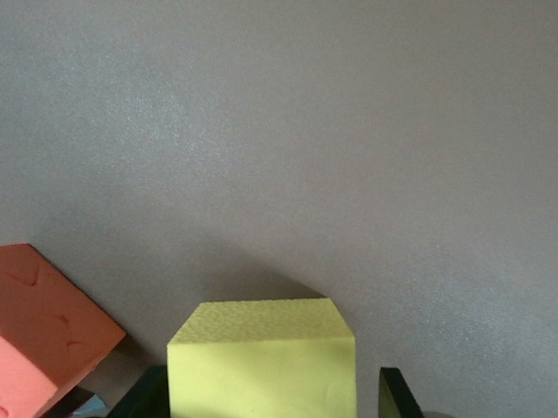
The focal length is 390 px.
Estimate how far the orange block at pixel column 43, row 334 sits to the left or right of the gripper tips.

Maybe 0.08 meters to the left.

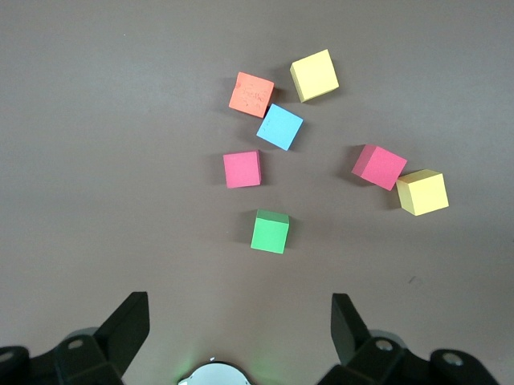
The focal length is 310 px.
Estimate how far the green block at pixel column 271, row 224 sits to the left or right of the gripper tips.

Maybe 0.03 meters to the right.

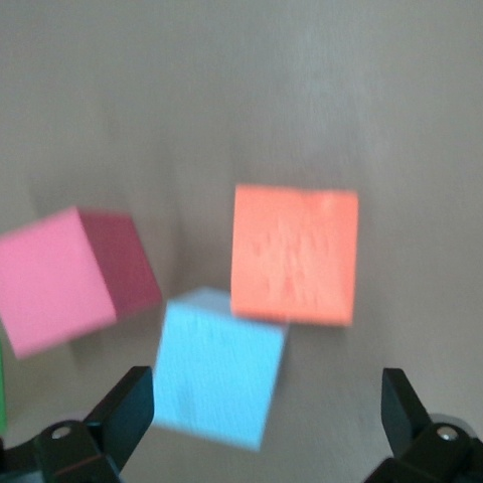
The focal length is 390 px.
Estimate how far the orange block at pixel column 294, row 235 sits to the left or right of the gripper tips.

Maybe 0.01 meters to the right.

